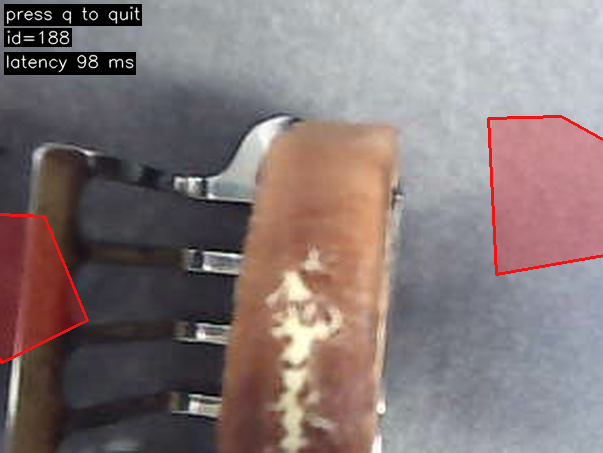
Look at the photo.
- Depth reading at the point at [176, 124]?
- 0.263 m
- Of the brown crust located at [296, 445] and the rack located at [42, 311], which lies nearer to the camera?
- the brown crust
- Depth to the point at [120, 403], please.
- 0.261 m
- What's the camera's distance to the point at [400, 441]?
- 0.246 m
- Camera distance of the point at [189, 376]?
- 0.258 m
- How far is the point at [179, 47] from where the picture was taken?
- 0.264 m
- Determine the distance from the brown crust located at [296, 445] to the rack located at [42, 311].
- 0.145 m
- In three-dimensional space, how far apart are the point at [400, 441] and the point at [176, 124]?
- 0.104 m
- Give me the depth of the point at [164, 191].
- 0.262 m
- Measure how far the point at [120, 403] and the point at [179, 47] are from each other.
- 0.097 m
